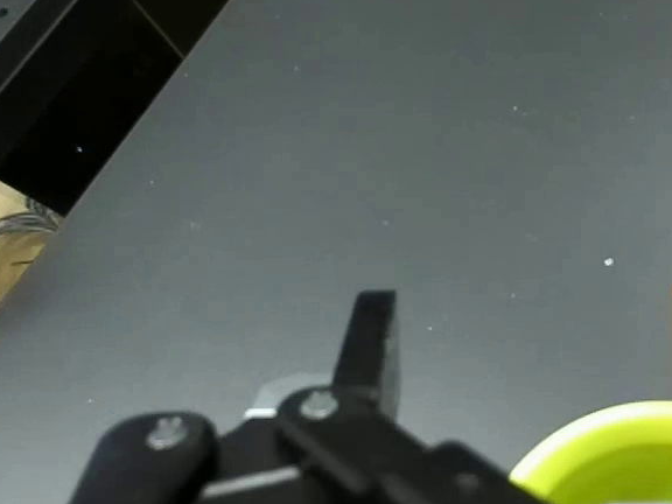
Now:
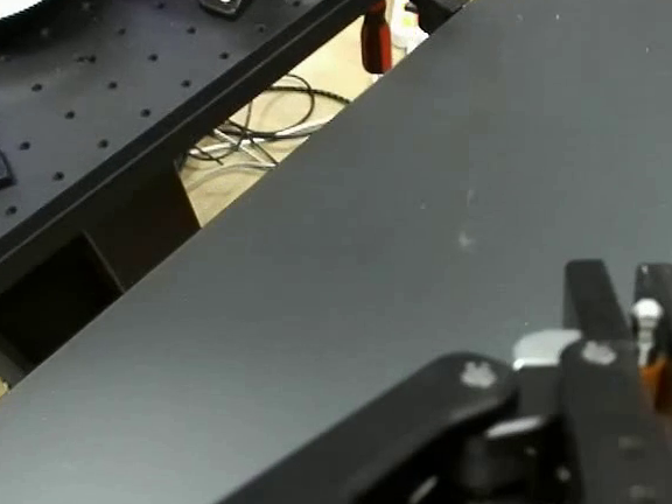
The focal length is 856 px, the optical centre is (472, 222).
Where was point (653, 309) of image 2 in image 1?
moved
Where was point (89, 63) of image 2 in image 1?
out of view
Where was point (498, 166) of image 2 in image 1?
out of view
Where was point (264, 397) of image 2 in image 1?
[401, 95]
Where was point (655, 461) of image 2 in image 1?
on the gripper
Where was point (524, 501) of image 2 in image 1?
on the gripper
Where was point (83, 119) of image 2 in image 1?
out of view
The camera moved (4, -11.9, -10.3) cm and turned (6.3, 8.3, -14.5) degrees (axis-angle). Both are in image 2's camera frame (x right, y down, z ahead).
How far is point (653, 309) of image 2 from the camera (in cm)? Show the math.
Match in image 1: it moved, so can't triangulate
Depth ≈ 15.9 cm
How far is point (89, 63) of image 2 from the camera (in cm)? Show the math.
Match in image 1: out of view, so can't triangulate
Depth ≈ 51.9 cm
